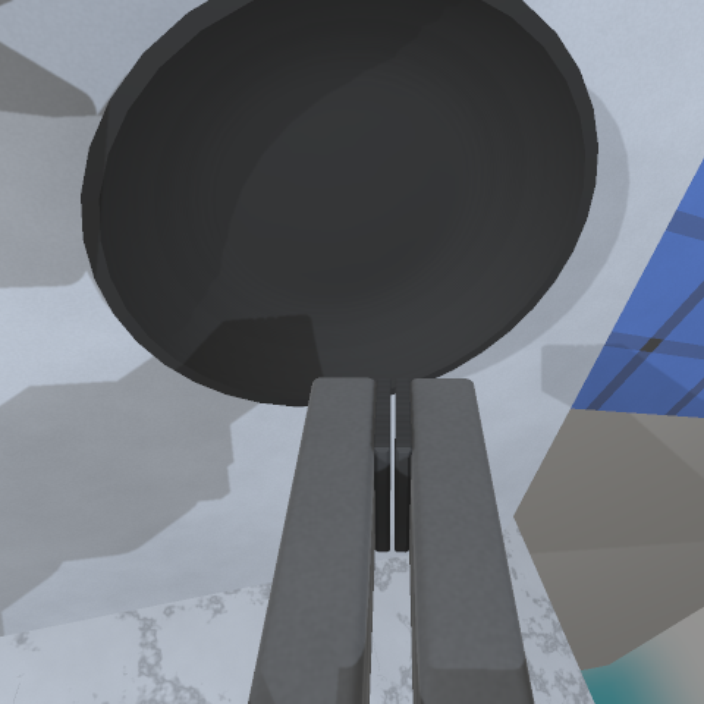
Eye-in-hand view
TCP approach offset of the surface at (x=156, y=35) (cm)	5
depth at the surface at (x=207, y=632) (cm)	46
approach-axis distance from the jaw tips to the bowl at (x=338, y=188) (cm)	6
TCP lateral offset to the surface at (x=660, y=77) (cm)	6 right
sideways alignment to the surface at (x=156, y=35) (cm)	4 left
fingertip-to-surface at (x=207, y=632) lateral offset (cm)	14 left
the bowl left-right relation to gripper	left
